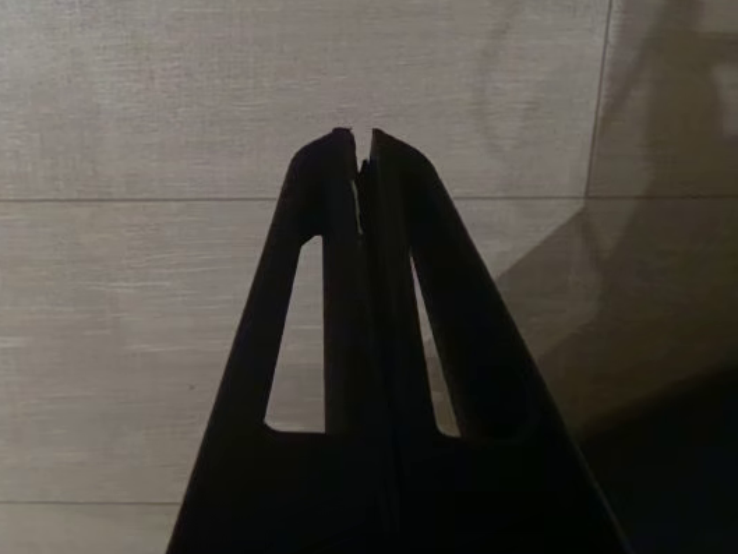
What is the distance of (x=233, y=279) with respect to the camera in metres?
0.481

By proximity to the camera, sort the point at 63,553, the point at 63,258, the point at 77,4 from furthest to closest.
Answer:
the point at 63,553
the point at 63,258
the point at 77,4

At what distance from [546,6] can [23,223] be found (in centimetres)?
28.3

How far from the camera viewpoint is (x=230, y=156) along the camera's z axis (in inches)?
17.64

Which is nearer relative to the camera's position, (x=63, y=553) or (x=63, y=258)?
(x=63, y=258)

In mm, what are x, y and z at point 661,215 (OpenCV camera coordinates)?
(149, -33, 481)

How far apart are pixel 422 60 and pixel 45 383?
274mm

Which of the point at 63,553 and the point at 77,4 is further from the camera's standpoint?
the point at 63,553

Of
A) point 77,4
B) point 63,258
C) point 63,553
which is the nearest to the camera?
point 77,4

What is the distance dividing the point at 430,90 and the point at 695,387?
233 millimetres

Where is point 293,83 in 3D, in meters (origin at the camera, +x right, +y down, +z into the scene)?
(-0.037, -0.095, 0.433)

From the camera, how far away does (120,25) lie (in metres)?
0.413

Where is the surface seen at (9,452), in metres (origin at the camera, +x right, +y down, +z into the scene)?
(-0.211, 0.103, 0.523)

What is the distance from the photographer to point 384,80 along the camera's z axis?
43.6 centimetres

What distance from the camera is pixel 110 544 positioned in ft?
1.835

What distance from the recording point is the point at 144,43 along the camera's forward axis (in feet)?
1.371

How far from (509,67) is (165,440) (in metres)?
0.283

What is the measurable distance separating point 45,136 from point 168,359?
141mm

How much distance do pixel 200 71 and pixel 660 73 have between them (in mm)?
222

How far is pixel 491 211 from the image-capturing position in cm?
47.3

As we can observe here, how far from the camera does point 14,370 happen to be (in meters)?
0.497

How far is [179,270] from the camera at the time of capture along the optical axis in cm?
47.5
